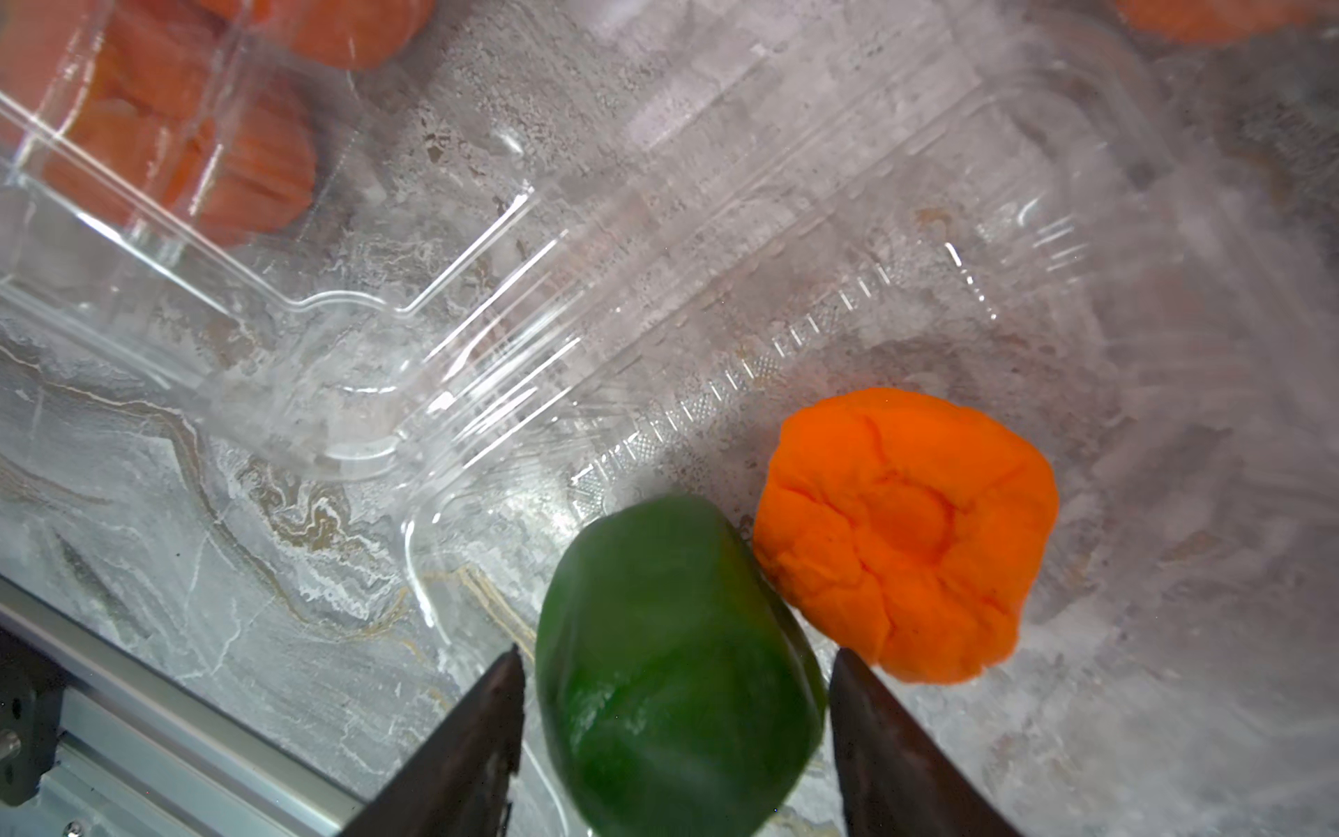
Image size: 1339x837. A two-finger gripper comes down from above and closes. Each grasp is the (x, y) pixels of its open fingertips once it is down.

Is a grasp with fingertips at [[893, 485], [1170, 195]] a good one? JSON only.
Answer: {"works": false, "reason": "finger_hits_object"}

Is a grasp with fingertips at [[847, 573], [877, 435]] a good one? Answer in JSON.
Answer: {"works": false, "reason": "too_narrow"}

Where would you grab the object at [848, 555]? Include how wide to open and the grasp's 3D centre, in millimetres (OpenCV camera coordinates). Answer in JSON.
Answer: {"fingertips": [[744, 587], [1023, 398]], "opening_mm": 83, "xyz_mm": [53, 22, 123]}

